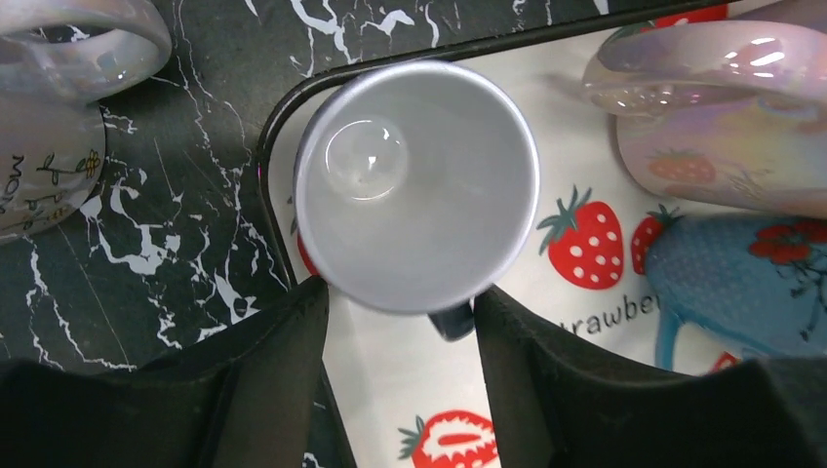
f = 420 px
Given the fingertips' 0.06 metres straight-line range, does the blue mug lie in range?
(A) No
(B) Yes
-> (A) No
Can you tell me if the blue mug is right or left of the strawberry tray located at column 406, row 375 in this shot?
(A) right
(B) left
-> (A) right
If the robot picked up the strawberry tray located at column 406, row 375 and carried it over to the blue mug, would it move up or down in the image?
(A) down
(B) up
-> (B) up
